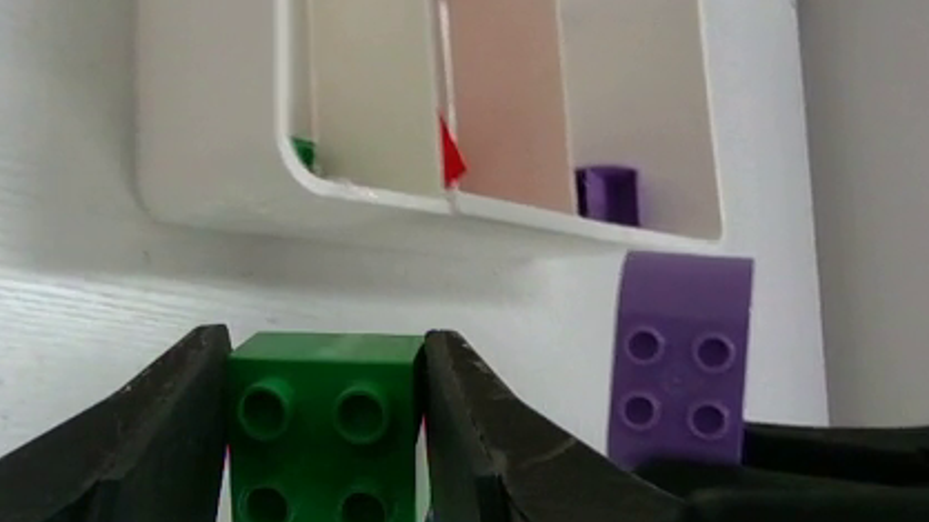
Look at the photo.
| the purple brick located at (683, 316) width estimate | 3 cm |
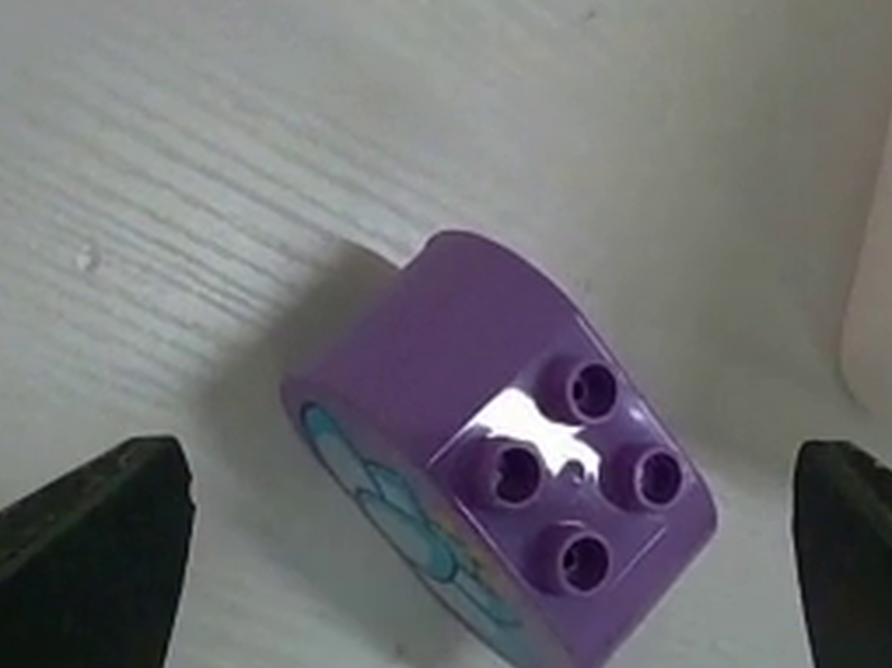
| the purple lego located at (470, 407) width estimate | 6 cm |
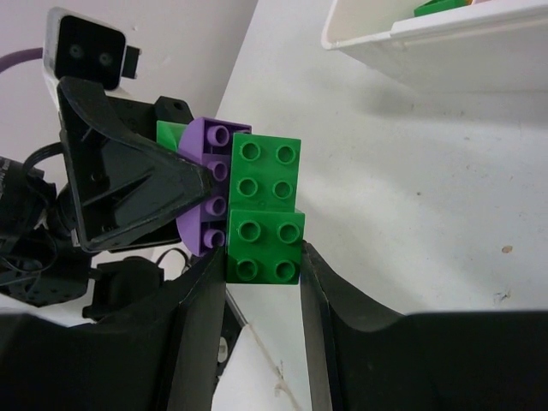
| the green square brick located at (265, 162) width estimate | 3 cm |
